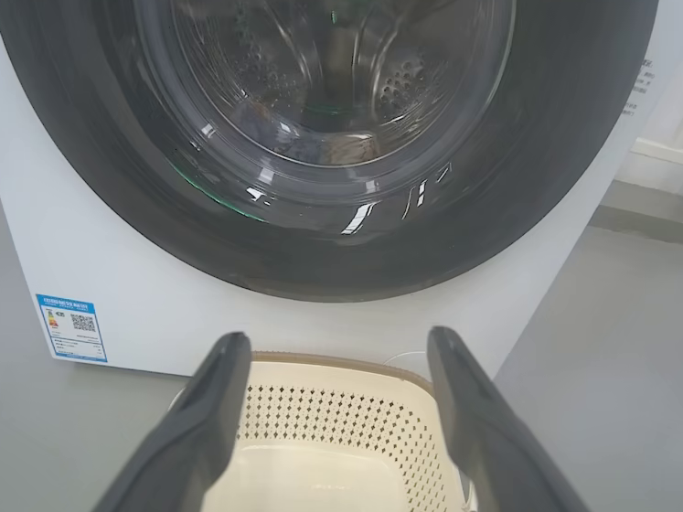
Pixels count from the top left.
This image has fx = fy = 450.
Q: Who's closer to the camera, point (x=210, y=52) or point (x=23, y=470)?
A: point (x=210, y=52)
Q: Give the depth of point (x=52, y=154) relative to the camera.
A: 0.402 m
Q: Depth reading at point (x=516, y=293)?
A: 0.493 m
